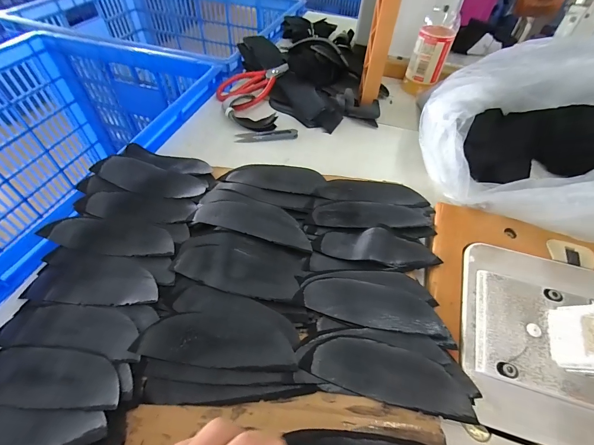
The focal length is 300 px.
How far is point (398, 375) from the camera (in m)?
0.264
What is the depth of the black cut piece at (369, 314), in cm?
30.2
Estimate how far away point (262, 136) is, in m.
0.488
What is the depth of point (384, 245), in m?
0.334
